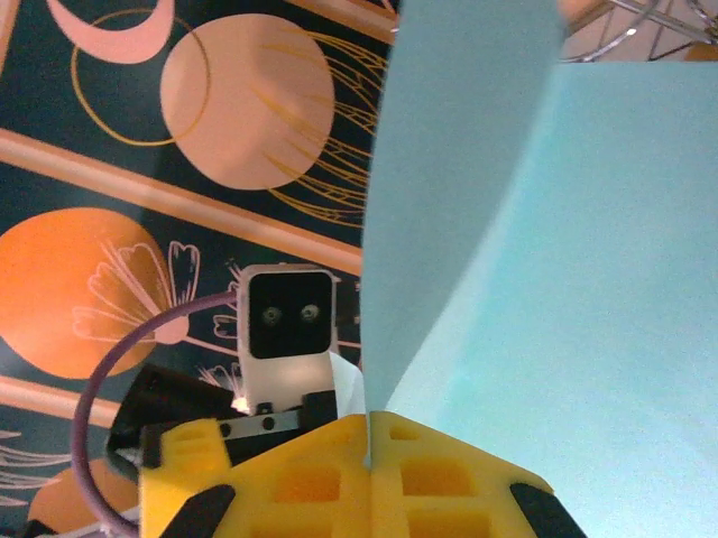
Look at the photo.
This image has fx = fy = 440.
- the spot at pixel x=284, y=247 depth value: 687 millimetres
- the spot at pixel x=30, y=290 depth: 626 millimetres
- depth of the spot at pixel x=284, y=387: 214 millimetres
